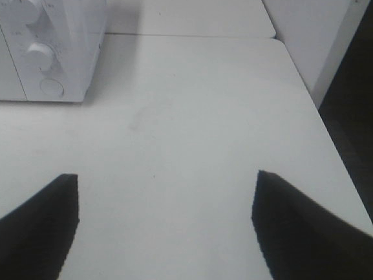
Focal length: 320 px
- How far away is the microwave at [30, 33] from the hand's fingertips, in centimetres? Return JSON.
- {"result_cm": 40.5}
